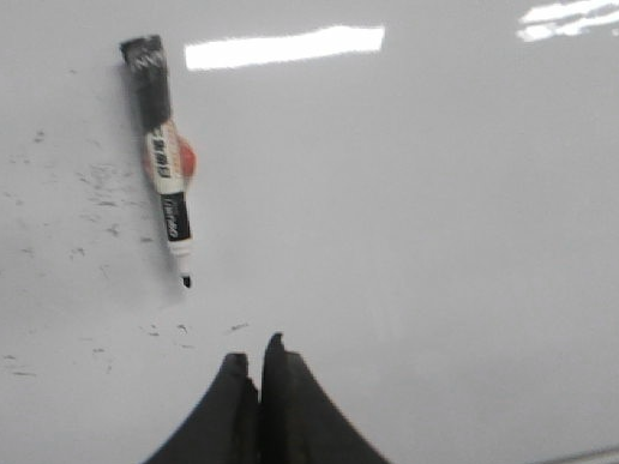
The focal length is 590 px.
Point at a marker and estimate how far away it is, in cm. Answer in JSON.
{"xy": [143, 53], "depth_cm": 30.2}
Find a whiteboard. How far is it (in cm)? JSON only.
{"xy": [421, 204], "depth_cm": 38.5}
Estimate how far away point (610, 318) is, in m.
0.426
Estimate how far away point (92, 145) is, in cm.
34.0
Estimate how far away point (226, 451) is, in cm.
7.6
